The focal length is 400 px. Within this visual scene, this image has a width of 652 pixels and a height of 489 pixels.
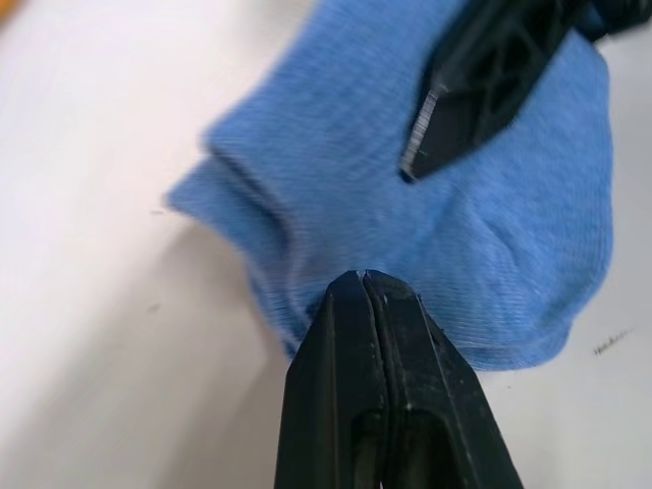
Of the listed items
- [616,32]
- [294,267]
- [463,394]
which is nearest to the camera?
[463,394]

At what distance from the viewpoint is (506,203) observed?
102 mm

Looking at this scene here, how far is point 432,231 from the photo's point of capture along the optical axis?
0.099m

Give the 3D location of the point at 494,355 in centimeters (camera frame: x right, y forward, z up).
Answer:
(4.1, 9.7, -2.7)

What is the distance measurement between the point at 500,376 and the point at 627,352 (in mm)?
43

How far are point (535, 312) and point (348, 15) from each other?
8.0 centimetres

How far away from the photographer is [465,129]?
8.7 cm

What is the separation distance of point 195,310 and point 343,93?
0.067 m

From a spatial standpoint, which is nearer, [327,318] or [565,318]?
[327,318]

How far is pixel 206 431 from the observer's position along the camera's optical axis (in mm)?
94

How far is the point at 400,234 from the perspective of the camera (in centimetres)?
9.4

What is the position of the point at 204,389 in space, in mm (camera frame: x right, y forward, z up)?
(-30, 98, -36)

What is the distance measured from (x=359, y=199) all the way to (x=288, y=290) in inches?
0.99

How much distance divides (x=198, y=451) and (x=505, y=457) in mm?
69

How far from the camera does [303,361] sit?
0.223 ft

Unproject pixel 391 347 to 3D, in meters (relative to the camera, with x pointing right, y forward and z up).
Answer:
(0.011, 0.064, -0.017)

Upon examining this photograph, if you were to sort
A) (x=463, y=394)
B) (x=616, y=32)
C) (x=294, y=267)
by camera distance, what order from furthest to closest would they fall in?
(x=616, y=32), (x=294, y=267), (x=463, y=394)

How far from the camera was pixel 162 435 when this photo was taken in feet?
0.304

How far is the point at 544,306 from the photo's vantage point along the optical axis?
99mm

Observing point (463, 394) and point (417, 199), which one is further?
point (417, 199)

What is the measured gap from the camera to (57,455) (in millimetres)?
88

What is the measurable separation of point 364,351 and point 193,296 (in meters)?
0.061

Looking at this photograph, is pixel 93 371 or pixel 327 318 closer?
pixel 327 318
